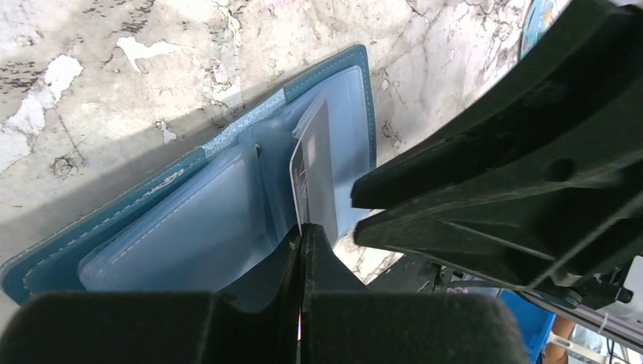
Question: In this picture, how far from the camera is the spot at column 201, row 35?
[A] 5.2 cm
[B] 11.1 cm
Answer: [B]

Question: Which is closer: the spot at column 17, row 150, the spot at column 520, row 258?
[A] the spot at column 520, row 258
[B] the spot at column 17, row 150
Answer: [B]

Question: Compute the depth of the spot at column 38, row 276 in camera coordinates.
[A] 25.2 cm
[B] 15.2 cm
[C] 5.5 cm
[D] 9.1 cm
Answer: [D]

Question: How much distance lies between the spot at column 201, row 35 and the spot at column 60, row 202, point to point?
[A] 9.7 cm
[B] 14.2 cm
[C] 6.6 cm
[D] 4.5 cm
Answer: [C]

